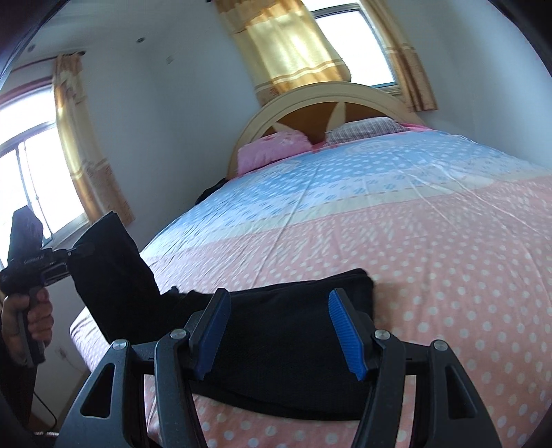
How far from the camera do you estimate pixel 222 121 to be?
185.2cm

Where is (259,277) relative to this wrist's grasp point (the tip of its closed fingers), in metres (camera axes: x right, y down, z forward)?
(-0.031, 0.026, 0.201)

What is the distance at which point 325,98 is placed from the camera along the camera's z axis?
1479 mm

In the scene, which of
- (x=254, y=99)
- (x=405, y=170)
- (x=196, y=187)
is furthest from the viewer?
(x=196, y=187)

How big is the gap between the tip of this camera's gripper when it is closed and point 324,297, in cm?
8.1

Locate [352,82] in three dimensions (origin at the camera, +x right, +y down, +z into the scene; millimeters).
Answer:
(613, -1303, 1348)

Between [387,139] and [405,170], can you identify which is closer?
[405,170]

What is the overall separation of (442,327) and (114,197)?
188.8 centimetres

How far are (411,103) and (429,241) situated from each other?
1.768 metres

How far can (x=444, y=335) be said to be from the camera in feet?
0.397

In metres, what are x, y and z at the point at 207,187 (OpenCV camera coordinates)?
(-0.811, -0.566, 2.266)

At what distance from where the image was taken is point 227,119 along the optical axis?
182.8cm

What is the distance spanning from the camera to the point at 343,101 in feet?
4.772

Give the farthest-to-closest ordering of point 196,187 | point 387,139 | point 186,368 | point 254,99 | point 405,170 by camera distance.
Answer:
point 196,187
point 254,99
point 387,139
point 405,170
point 186,368

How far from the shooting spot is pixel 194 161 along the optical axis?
7.013 ft

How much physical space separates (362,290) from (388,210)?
9.26 inches

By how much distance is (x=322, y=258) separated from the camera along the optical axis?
11.99 inches

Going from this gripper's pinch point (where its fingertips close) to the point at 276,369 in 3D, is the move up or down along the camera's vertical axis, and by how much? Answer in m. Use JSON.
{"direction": "down", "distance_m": 0.066}

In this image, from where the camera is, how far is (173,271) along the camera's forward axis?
488 mm

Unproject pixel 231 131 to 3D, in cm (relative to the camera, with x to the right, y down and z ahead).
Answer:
(-47.0, -105.4, 189.2)

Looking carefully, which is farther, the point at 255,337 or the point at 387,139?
the point at 387,139

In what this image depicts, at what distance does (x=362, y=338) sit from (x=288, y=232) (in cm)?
36.9

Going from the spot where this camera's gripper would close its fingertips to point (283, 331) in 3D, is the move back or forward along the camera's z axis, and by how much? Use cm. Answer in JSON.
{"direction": "forward", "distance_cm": 4.6}

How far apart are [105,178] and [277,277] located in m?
1.737

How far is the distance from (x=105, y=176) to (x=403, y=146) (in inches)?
78.20

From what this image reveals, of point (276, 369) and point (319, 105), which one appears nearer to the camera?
point (276, 369)

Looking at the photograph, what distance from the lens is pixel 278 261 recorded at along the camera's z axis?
1.149 feet
